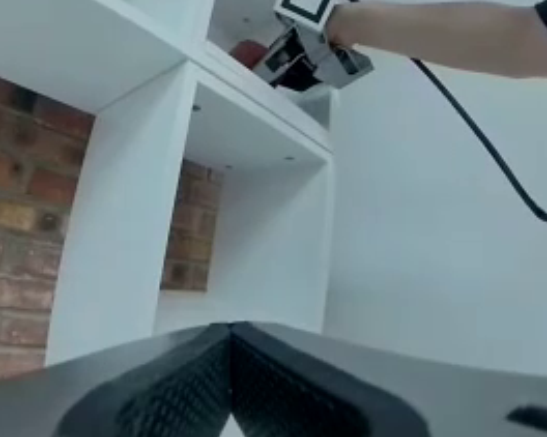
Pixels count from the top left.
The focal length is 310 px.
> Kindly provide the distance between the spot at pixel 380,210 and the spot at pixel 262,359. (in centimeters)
72.7
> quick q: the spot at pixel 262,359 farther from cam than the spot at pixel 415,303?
nope
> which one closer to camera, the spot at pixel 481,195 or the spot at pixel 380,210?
spot at pixel 481,195
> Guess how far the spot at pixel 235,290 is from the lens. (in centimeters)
54.3
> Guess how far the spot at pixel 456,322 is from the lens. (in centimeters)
62.8
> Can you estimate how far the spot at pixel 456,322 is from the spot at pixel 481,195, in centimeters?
26.9
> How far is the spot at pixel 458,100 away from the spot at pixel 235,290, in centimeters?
66.6
